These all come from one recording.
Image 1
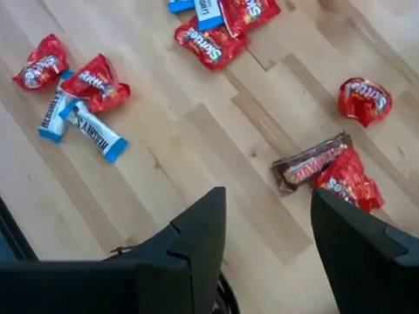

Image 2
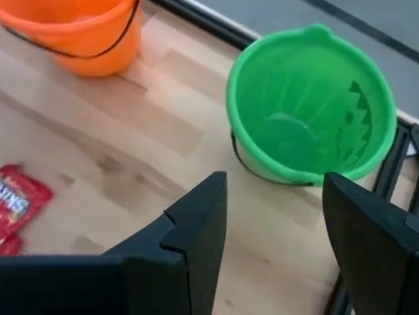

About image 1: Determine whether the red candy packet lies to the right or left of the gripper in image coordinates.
left

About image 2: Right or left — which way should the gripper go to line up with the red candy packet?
left

